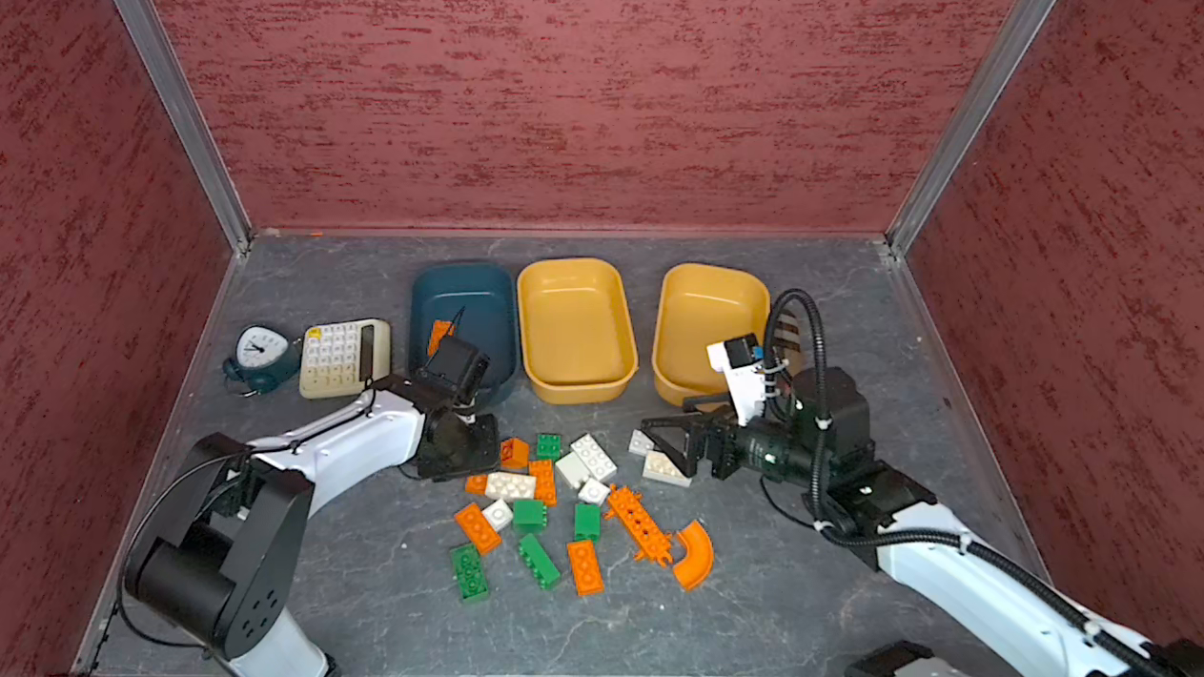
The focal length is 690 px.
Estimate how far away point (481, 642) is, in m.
0.81
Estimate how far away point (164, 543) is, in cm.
47.2
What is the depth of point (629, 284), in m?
1.18
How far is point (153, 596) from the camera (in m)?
0.47
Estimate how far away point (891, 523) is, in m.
0.58
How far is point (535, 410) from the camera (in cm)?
101.9
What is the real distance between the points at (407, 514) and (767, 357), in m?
0.51
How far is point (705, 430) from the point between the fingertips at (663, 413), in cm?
9.6
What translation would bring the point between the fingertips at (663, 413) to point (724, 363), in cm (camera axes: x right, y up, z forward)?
5.3, 6.5, -7.1
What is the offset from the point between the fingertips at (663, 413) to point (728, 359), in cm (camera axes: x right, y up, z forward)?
5.6, 6.9, -7.4
